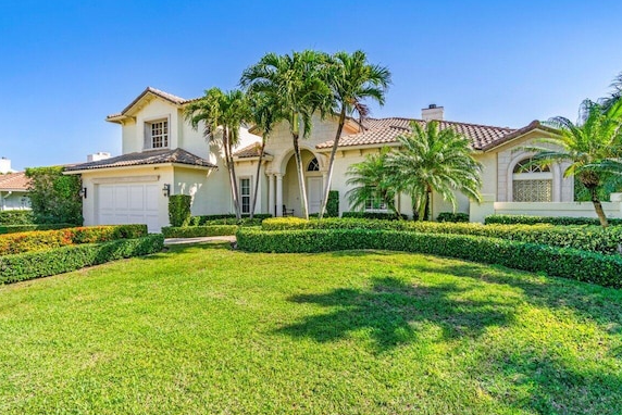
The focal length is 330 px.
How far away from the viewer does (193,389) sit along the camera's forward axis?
368 centimetres

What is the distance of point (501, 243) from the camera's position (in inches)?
336

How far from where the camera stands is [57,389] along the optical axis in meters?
3.79

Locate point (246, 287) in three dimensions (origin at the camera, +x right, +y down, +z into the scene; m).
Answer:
(-1.39, 1.72, 7.30)

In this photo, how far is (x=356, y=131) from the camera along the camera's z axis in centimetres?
2049

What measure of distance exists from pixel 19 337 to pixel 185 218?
13081 mm

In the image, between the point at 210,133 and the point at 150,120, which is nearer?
the point at 210,133

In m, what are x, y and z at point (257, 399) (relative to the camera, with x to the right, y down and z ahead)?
(-0.55, 1.98, 3.49)

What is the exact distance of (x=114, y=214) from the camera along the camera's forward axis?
792 inches

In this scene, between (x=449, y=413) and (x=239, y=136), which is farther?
(x=239, y=136)

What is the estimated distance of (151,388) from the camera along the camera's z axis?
372cm

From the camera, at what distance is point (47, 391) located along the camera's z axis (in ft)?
12.3

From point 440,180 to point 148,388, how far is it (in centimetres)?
1098

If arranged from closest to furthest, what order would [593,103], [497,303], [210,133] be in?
[497,303]
[593,103]
[210,133]

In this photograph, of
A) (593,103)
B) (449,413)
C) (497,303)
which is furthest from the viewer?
(593,103)

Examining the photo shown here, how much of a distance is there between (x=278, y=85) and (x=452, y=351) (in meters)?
12.1

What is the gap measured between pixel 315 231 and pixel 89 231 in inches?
296

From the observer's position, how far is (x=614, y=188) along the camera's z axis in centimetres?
806

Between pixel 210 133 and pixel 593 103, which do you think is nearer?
pixel 593 103

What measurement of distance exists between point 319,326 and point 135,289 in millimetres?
4632

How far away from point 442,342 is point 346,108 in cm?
1161

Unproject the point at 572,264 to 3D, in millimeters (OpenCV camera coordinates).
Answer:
(5744, 1249, 7121)

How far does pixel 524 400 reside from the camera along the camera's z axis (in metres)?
3.37
